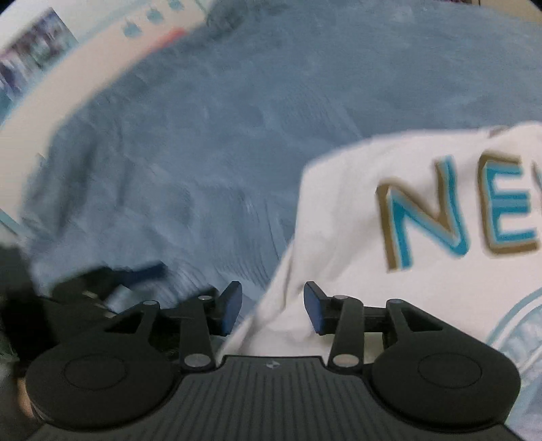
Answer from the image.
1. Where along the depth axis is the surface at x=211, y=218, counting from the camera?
The depth is 11 inches.
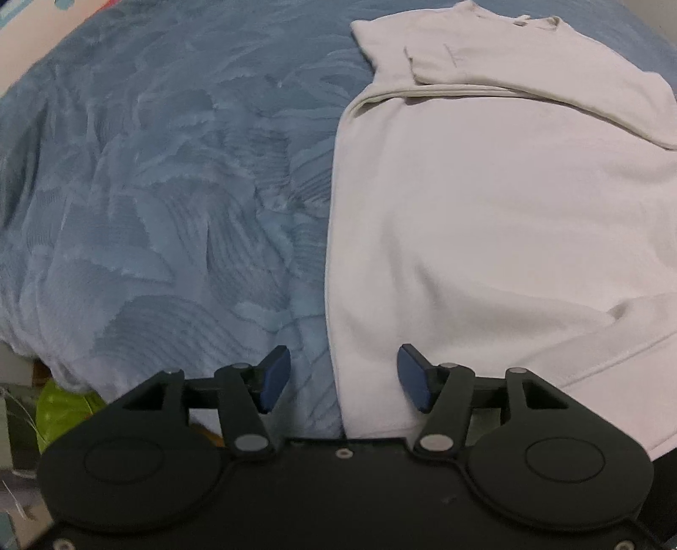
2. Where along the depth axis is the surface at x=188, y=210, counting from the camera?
The depth is 9 inches.
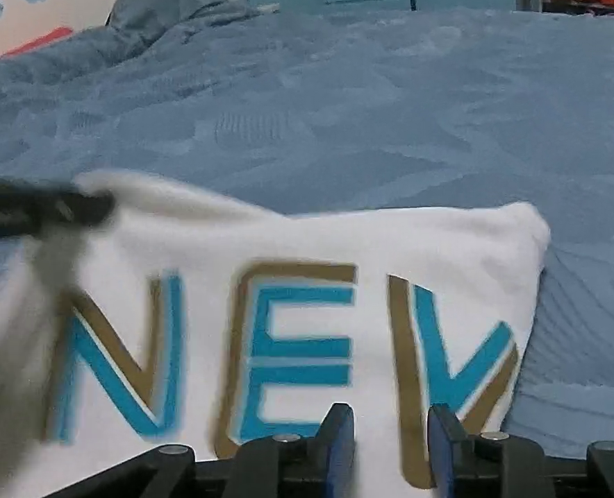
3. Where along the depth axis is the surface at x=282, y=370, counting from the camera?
The depth is 7 inches.
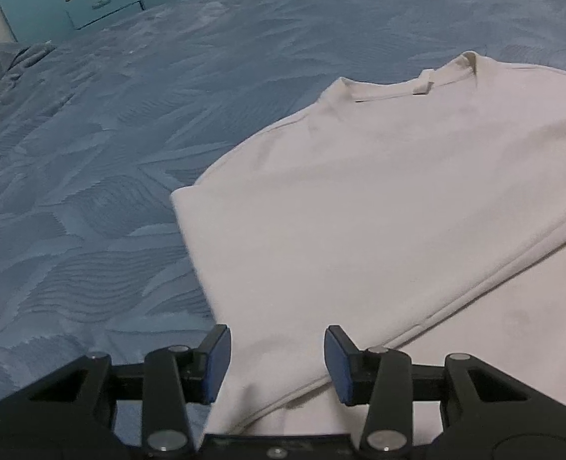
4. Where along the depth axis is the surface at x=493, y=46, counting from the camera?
The depth is 15 inches.
